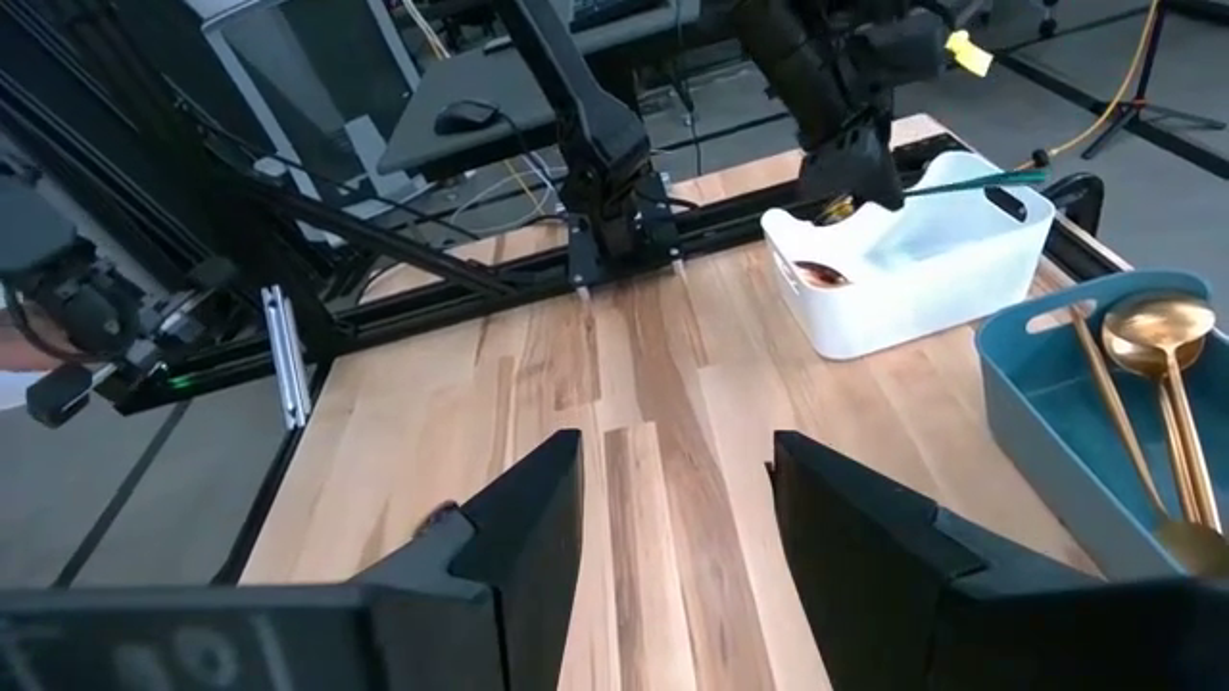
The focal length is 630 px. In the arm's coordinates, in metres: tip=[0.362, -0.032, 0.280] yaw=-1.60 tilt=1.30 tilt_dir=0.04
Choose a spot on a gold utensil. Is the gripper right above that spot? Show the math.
Gold utensil: pixel (1162, 323)
Going straight down, the gripper lands: below the picture
Offset right in the picture ≈ 0.267 m
Offset up in the picture ≈ 0.228 m
Picture right, in the arm's axes = (cos(yaw), sin(yaw)) = (cos(-1.60), sin(-1.60)) = (-0.029, -1.000)
Picture up, in the arm's axes = (-sin(yaw), cos(yaw)) = (1.000, -0.029)
Move = offset right × picture right + offset up × picture up = 0.267 × (-0.029, -1.000) + 0.228 × (1.000, -0.029) = (0.220, -0.274) m
Goal = tip + move = (0.362, -0.032) + (0.220, -0.274) = (0.582, -0.306) m
Length of the move = √(0.220² + (-0.274)²) = 0.351 m
Lined up (within 0.02 m)? 0.351 ≥ 0.02, so no
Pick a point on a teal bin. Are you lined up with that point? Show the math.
Teal bin: pixel (1072, 482)
Going straight down, the gripper lands: below the picture
Offset right in the picture ≈ 0.172 m
Offset up in the picture ≈ 0.140 m
Picture right, in the arm's axes = (cos(yaw), sin(yaw)) = (cos(-1.60), sin(-1.60)) = (-0.029, -1.000)
Picture up, in the arm's axes = (-sin(yaw), cos(yaw)) = (1.000, -0.029)
Move = offset right × picture right + offset up × picture up = 0.172 × (-0.029, -1.000) + 0.140 × (1.000, -0.029) = (0.135, -0.176) m
Goal = tip + move = (0.362, -0.032) + (0.135, -0.176) = (0.497, -0.208) m
Length of the move = √(0.135² + (-0.176)²) = 0.222 m
Lined up (within 0.02 m)? 0.222 ≥ 0.02, so no
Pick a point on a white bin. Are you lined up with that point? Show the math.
White bin: pixel (936, 260)
Going straight down, the gripper lands: below the picture
Offset right in the picture ≈ 0.173 m
Offset up in the picture ≈ 0.325 m
Picture right, in the arm's axes = (cos(yaw), sin(yaw)) = (cos(-1.60), sin(-1.60)) = (-0.029, -1.000)
Picture up, in the arm's axes = (-sin(yaw), cos(yaw)) = (1.000, -0.029)
Move = offset right × picture right + offset up × picture up = 0.173 × (-0.029, -1.000) + 0.325 × (1.000, -0.029) = (0.320, -0.182) m
Goal = tip + move = (0.362, -0.032) + (0.320, -0.182) = (0.682, -0.214) m
Length of the move = √(0.320² + (-0.182)²) = 0.368 m
Lined up (within 0.02 m)? 0.368 ≥ 0.02, so no
